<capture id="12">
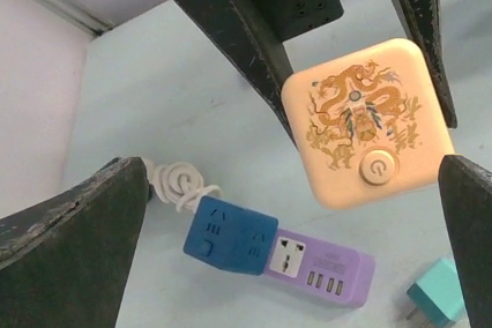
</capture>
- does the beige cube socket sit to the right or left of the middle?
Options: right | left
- right
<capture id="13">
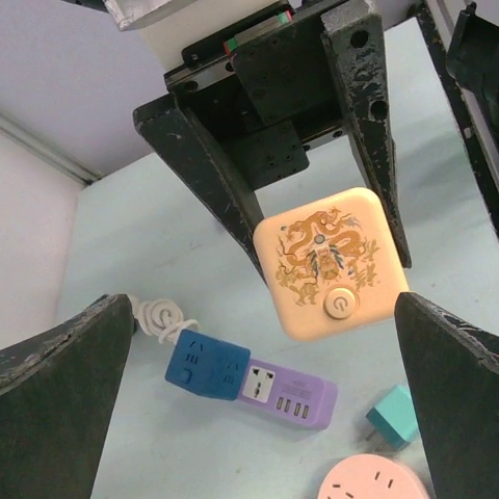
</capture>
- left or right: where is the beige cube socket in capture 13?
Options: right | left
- right
